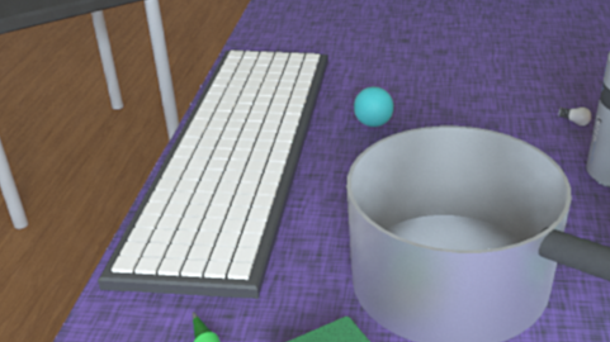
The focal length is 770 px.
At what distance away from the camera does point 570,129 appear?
2.681ft

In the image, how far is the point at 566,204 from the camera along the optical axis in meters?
0.548

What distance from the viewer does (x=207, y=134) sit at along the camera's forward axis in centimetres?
80.8

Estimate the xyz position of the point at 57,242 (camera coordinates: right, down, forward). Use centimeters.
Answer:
(-52.3, 15.4, 168.8)

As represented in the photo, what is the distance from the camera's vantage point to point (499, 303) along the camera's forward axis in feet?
1.768

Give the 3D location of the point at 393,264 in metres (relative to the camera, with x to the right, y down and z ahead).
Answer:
(0.063, 0.066, 0.540)

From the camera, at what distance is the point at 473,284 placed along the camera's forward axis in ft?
1.720

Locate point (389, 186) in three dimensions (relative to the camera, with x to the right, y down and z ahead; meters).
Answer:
(0.073, 0.014, 0.661)

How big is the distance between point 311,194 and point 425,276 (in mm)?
230

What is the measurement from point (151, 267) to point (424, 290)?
9.05 inches

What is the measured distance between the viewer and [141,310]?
618mm

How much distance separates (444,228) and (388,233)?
16.2 cm

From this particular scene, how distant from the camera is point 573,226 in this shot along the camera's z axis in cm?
67.7

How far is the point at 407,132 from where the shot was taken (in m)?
0.643

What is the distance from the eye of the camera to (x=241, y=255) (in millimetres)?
642
